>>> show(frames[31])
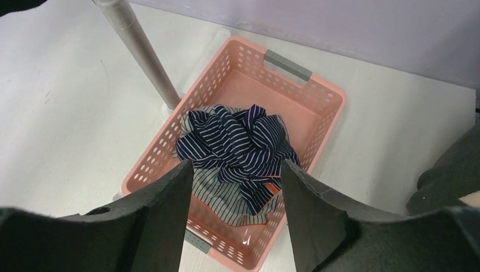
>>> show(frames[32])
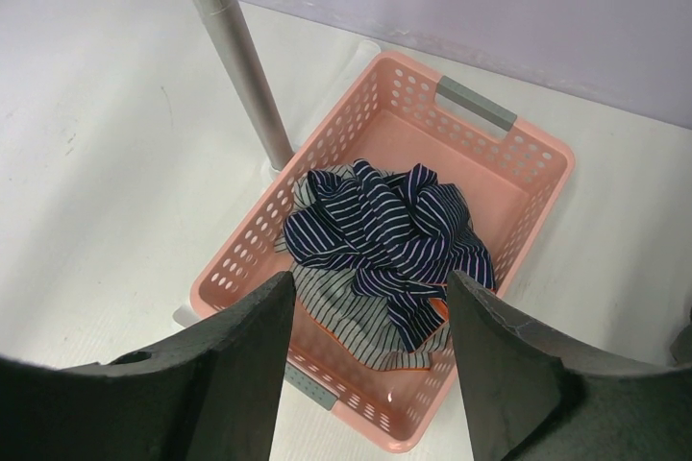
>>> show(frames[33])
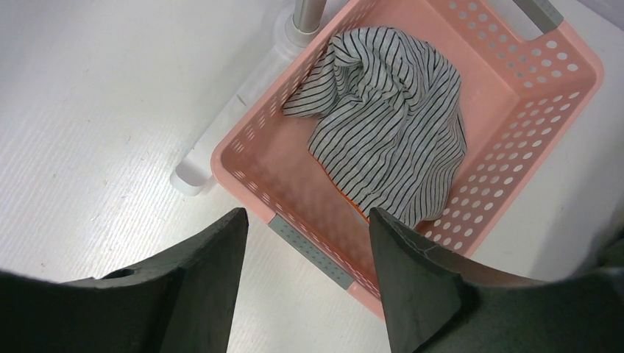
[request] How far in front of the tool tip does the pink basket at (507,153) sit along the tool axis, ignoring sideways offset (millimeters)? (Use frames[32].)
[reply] approx. 238 millimeters
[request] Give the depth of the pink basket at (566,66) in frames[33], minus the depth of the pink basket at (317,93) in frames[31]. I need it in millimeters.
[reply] -102 millimeters
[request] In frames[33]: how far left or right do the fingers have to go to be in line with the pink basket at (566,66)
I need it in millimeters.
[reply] right 240 millimeters
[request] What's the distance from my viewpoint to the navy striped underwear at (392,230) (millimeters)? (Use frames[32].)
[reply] approx. 288 millimeters
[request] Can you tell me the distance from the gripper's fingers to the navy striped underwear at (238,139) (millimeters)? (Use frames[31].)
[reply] approx. 139 millimeters
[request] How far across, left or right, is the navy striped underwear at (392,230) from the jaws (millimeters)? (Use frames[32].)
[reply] right 14 millimeters
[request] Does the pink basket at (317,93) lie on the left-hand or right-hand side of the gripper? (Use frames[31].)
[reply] right
